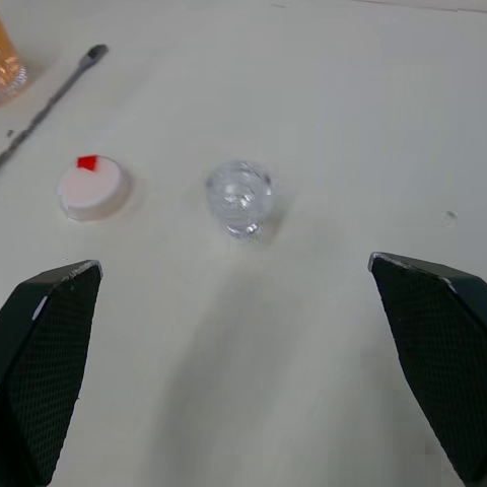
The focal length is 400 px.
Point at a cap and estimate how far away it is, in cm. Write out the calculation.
Position in the image: (89, 189)
Endpoints: (69, 217), (116, 162)
Size in pixels = √((116 − 69)² + (217 − 162)²) = 72 px
Physical size ≈ 3.9 cm
Depth = focal length × physical size ÷ size in pixels = 400 × 3.9 ÷ 72 = 21.7 cm
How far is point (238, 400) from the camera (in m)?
0.14
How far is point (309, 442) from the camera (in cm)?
12.9
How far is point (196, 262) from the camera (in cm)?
18.3
